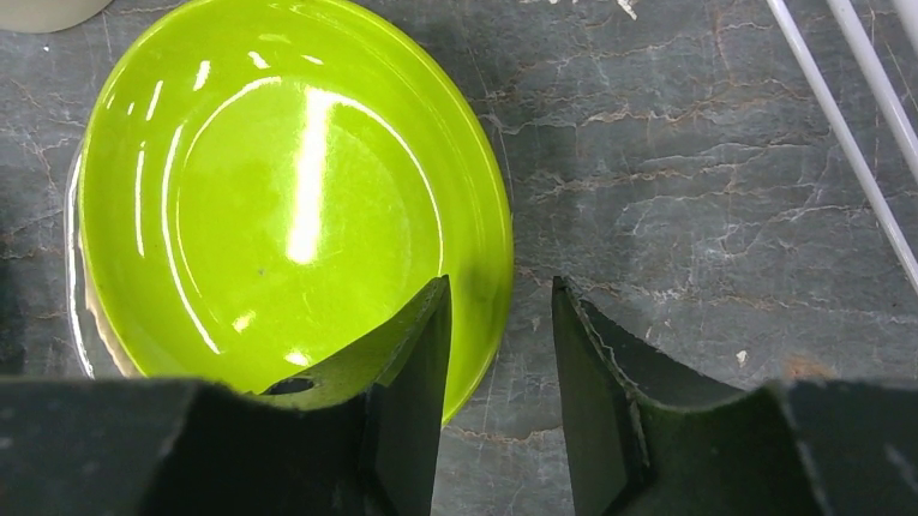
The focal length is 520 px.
Input: Were the lime-green plate at 291,189 exchanged with an item placed at the very middle of the picture, in which direction, right or left, would the item be carried?
Output: left
Input: Swinging the camera to the right, is the lime-green plate at 291,189 lost from view earlier or later than the middle of the current shot?
Output: earlier
